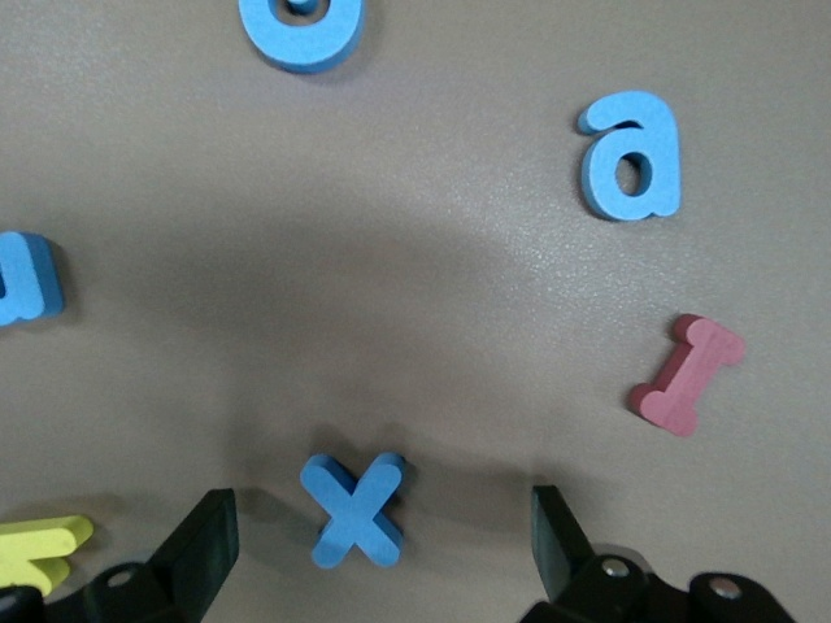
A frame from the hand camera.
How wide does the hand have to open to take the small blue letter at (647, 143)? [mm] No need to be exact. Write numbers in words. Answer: Twenty-four millimetres.
